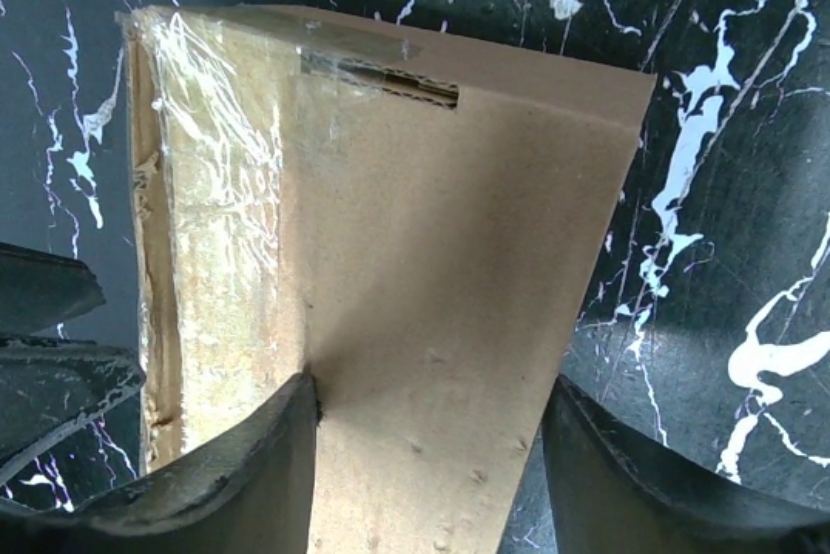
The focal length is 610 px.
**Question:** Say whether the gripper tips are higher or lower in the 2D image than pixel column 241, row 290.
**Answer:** lower

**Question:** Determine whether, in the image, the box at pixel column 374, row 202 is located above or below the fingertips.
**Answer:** above

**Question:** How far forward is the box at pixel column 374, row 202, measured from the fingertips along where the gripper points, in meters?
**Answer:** approx. 0.009 metres

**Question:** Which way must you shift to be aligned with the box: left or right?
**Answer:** left

